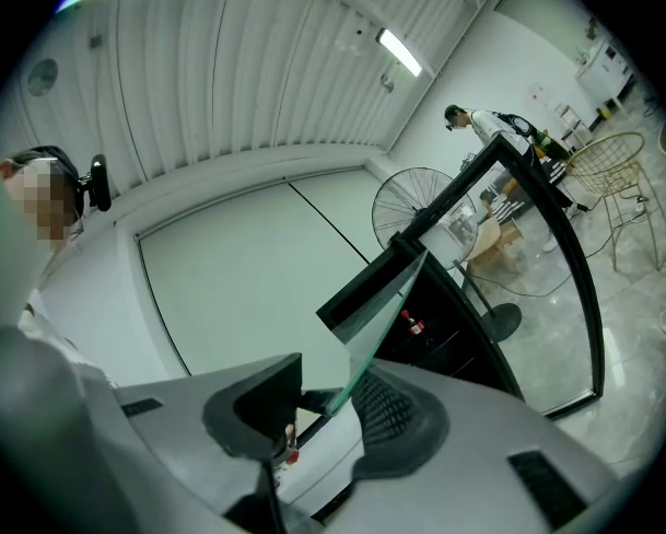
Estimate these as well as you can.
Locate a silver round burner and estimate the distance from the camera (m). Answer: not found
